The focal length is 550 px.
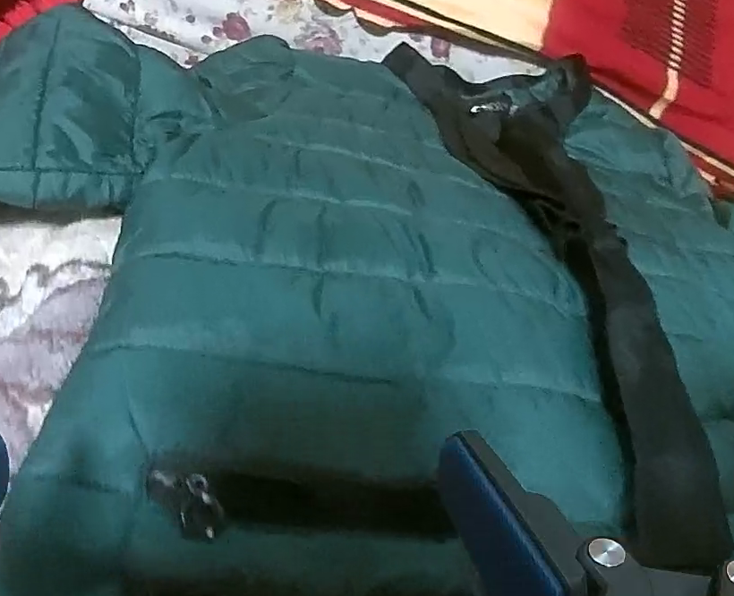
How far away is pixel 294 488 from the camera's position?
0.16 m

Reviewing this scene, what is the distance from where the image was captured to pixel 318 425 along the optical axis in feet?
0.57

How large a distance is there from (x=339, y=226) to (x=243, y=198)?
0.04 m

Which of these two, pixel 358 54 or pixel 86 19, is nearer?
pixel 86 19

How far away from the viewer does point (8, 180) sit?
0.692 feet

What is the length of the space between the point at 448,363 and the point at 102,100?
8.43 inches

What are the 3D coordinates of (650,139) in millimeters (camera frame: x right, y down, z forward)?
(260, -134, 431)

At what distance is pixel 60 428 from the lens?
14.9 cm

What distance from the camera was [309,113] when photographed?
333mm

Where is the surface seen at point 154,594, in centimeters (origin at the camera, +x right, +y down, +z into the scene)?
(-5.4, 8.4, 12.9)

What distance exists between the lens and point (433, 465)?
17.4 centimetres

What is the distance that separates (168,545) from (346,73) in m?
0.35

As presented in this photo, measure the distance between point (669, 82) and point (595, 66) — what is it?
0.09 meters

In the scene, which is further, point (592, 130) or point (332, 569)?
point (592, 130)

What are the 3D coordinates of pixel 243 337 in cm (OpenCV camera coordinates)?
(-4.3, 1.4, 19.0)

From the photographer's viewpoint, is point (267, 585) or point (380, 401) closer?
point (267, 585)

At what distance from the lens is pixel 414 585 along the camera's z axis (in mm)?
146

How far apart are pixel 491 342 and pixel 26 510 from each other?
17.3 cm

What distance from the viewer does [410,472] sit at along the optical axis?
0.559 feet

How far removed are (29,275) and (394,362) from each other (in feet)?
0.55

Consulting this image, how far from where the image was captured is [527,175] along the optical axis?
1.122ft

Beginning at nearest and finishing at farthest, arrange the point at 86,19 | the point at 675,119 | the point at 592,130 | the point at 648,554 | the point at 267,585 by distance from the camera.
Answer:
the point at 267,585, the point at 648,554, the point at 86,19, the point at 592,130, the point at 675,119

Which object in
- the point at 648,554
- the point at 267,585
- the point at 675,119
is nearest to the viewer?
the point at 267,585
